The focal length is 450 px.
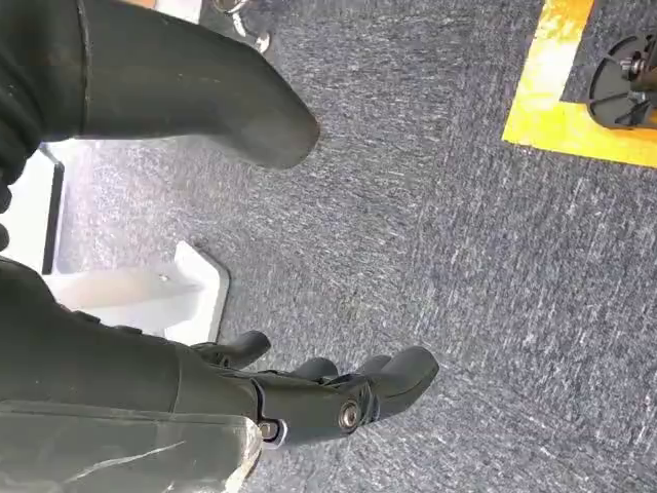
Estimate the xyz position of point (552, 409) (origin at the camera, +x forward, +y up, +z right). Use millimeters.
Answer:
(545, -199, 273)

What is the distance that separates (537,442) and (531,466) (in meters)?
0.034

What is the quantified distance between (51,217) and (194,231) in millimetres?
1638

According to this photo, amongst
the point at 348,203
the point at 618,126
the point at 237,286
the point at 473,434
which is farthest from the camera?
the point at 237,286

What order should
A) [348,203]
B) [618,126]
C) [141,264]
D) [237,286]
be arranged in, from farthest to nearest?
[141,264], [237,286], [348,203], [618,126]

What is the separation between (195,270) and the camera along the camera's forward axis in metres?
1.155

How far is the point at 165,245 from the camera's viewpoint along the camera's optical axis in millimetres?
1358

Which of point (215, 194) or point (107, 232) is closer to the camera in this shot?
point (215, 194)

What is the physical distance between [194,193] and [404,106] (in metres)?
0.714

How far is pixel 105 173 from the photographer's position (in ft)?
5.875

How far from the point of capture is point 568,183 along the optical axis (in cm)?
53.9

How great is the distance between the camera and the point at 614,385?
49.8cm

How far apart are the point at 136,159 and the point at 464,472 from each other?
4.622ft

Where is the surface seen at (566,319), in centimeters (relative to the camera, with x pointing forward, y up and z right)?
(53.7, -8.8, 28.4)

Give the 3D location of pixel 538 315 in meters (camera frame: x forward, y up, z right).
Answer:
(0.561, -0.087, 0.262)

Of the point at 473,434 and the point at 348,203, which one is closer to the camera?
the point at 473,434

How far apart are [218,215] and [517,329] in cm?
78.7

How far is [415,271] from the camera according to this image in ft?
2.285

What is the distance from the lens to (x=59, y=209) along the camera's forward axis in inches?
92.81

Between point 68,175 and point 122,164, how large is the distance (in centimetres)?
80.6

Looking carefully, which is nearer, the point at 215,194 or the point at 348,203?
the point at 348,203

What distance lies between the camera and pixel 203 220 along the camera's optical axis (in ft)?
3.891

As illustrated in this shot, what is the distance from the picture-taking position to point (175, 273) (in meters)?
1.161
